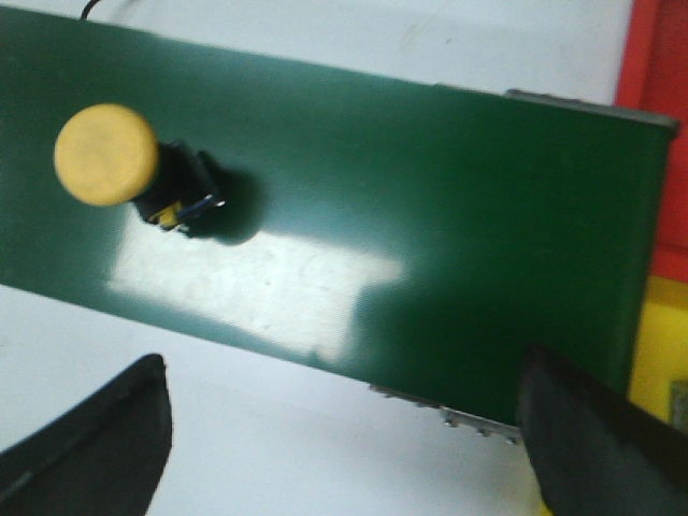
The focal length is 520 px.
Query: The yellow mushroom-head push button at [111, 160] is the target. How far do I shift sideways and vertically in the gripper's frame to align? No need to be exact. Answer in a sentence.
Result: In the end effector's frame, pointing the fingers straight at the yellow mushroom-head push button at [111, 160] calls for a shift of 81 millimetres left and 34 millimetres up.
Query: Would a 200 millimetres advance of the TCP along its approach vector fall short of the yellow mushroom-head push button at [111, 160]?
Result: No.
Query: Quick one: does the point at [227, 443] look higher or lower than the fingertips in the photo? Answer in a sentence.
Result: In the photo, the point at [227, 443] appears lower than the fingertips.
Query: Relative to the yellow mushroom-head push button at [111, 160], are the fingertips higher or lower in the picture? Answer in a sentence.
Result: The fingertips are lower in the picture.
